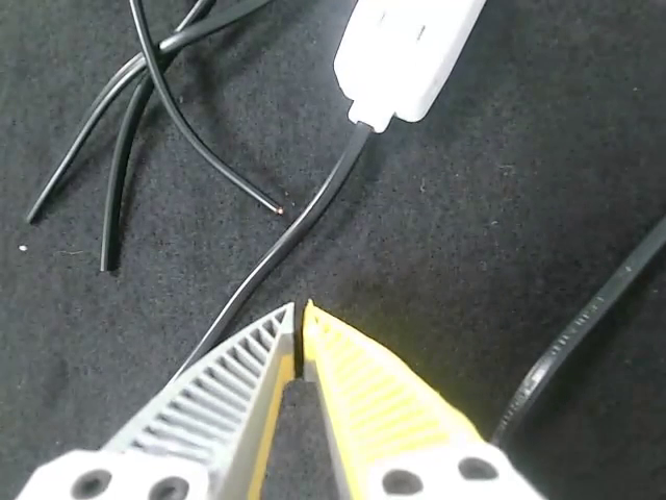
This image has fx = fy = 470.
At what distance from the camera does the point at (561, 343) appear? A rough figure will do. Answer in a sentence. The camera is separated from the point at (561, 343) by 127 mm.
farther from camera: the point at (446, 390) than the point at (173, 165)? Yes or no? no
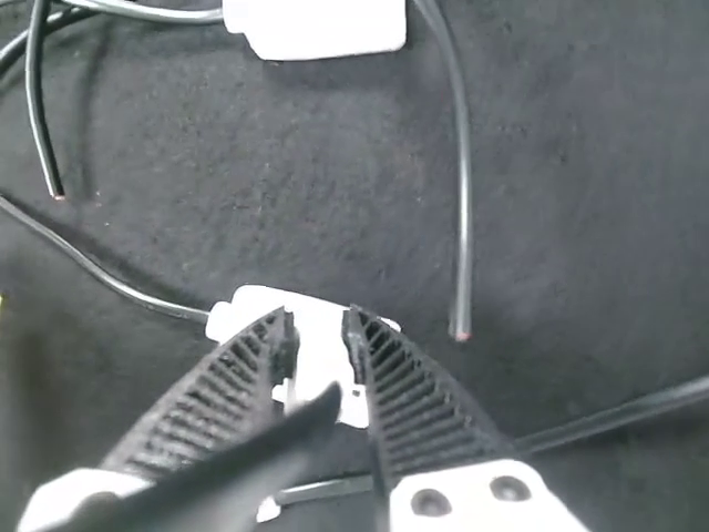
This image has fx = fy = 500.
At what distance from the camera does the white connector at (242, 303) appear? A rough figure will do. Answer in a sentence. The camera is separated from the white connector at (242, 303) by 144 mm.
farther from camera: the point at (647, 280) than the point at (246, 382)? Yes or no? yes
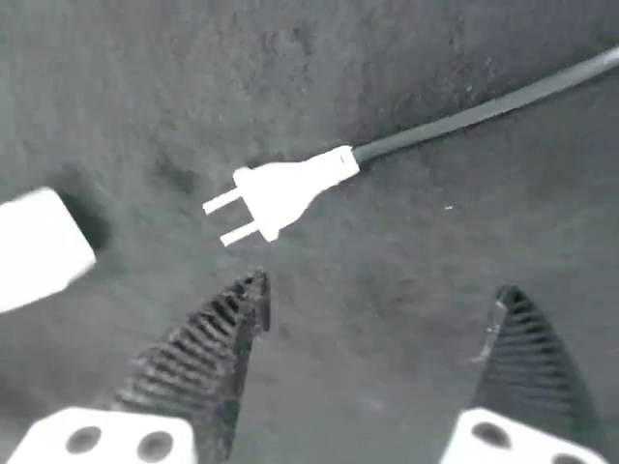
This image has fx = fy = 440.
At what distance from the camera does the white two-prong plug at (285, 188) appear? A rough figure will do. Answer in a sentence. The camera is separated from the white two-prong plug at (285, 188) by 147 mm.
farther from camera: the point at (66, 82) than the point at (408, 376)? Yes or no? no
